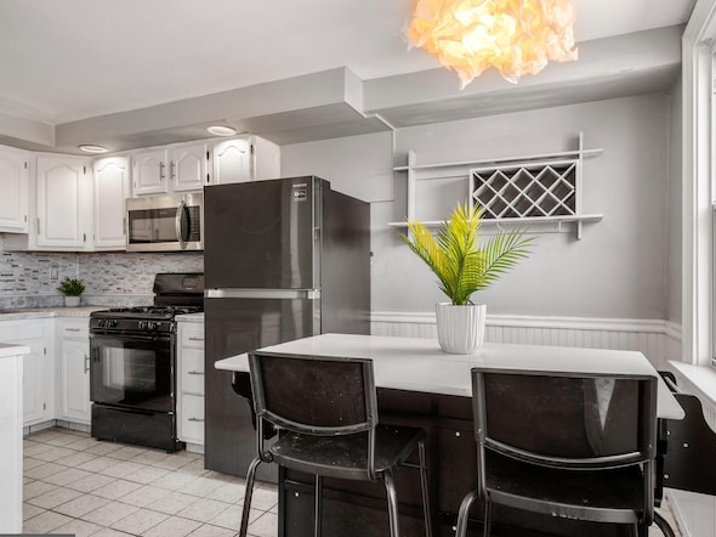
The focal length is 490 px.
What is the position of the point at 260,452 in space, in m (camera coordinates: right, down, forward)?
(-0.30, 0.57, 1.50)

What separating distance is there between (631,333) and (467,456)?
181cm

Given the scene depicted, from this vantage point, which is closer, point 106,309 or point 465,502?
point 465,502

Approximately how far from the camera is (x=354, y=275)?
127 inches

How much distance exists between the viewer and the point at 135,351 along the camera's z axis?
3400mm

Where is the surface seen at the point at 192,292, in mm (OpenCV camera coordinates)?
(-1307, 188, 3865)

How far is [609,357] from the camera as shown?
5.41ft

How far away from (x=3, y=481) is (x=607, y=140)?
3.42 meters

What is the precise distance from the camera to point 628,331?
2845 mm

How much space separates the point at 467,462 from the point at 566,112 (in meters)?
2.33

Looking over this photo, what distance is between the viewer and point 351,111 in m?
3.07

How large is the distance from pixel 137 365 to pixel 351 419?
2.57 meters

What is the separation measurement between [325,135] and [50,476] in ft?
9.24

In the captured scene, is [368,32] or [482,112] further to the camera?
[482,112]

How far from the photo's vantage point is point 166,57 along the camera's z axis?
9.21 ft

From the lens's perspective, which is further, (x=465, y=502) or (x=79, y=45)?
(x=79, y=45)

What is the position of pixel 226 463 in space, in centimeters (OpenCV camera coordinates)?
(-79, 116, 291)

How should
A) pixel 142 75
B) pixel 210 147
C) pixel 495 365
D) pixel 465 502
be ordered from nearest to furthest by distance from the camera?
1. pixel 465 502
2. pixel 495 365
3. pixel 142 75
4. pixel 210 147

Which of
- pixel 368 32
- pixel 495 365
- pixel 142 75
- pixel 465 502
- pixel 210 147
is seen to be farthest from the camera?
pixel 210 147

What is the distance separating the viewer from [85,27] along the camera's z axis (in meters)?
2.47

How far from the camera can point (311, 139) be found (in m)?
3.66

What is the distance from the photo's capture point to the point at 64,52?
2.76 m

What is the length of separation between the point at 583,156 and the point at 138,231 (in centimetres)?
325
